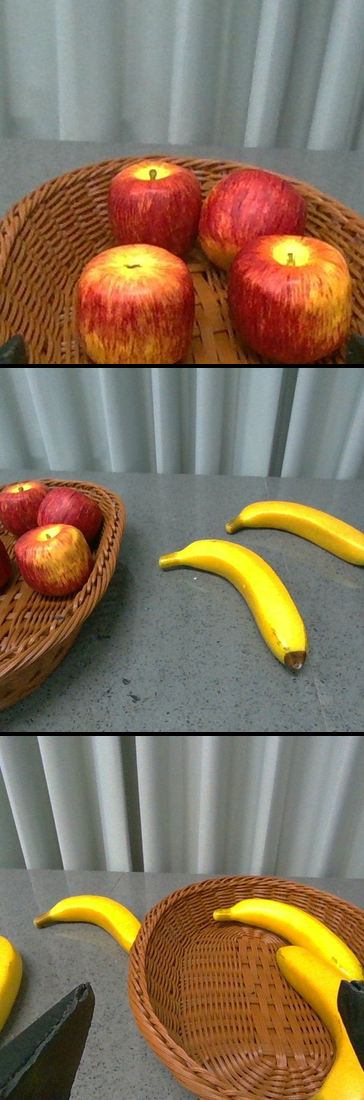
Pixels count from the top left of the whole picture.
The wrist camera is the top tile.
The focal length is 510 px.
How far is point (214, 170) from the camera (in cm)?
41.0
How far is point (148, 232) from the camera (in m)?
0.343
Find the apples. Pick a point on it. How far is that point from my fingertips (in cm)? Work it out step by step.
Where the fingertips would meet: at (175, 343), depth ~ 10.2 cm
Apples: at (134, 308), depth ~ 25.0 cm
Forward = object depth - fingertip depth = 25.0 - 10.2 = 14.8 cm
Right of the fingertips ~ -0.7 cm
Down from the fingertips ~ 1.4 cm
Distance = sqrt(forward**2 + right**2 + down**2) = sqrt(14.8**2 + (-0.7)**2 + 1.4**2) = 14.9 cm
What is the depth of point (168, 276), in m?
0.263
